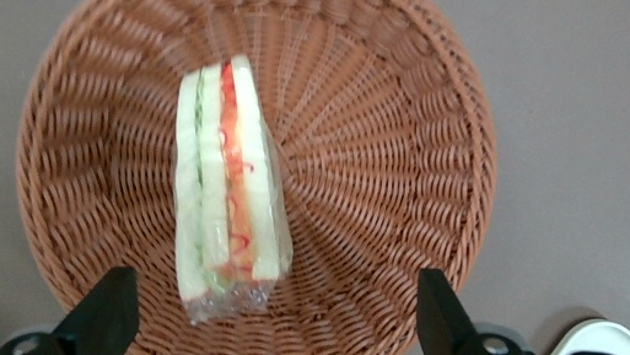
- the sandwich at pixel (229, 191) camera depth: 229 mm
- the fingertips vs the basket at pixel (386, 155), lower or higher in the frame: lower
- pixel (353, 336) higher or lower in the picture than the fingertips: lower
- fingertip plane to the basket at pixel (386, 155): 174 mm
